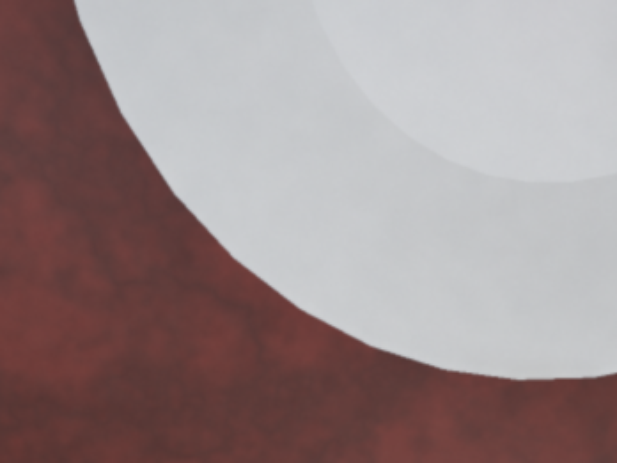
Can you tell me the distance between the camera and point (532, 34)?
0.18m

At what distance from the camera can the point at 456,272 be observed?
18.4cm

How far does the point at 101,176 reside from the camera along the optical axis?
0.626 ft

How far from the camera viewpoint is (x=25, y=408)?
20.3cm

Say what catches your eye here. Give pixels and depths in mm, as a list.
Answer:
- plate (518, 94): 185 mm

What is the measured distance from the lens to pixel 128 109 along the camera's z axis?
0.17 m

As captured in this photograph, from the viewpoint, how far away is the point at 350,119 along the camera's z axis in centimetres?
18.3

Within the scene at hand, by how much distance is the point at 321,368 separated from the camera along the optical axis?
20.3 cm
